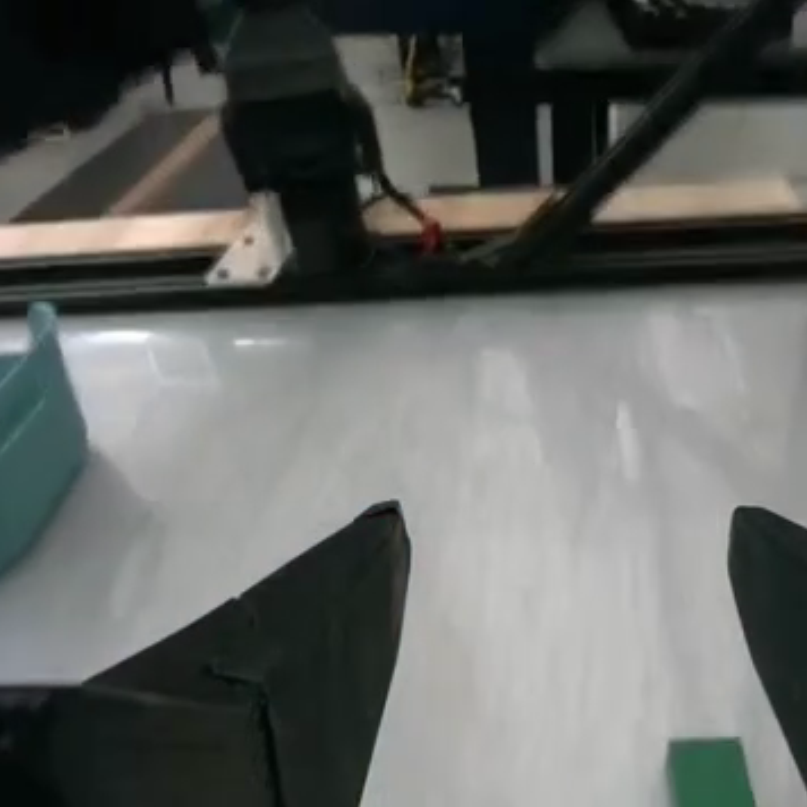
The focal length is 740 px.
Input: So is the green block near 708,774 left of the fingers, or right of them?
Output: right
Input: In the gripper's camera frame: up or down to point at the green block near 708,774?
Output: down
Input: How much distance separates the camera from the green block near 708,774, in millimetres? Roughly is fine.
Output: 243
